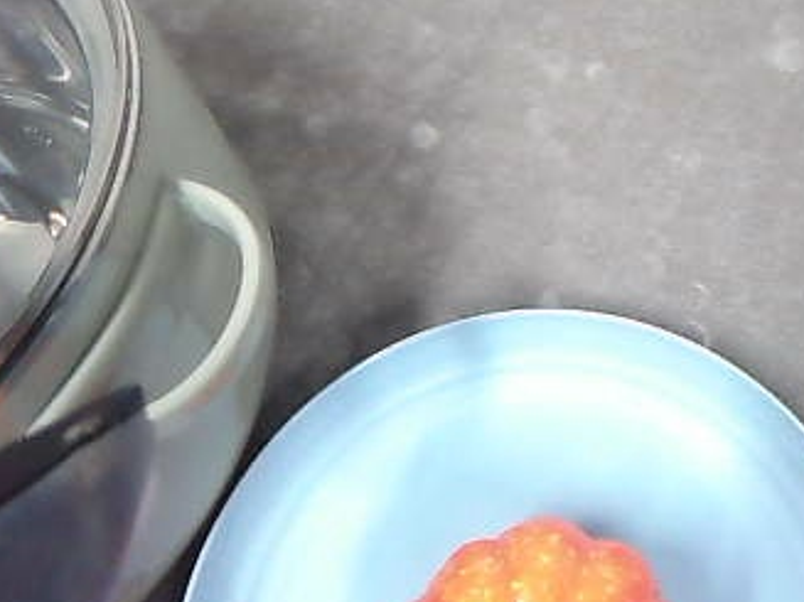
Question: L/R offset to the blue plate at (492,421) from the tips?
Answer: 1.6 cm to the left

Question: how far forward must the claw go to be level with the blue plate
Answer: 19.3 cm

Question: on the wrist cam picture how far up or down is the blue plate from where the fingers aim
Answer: 12.3 cm down

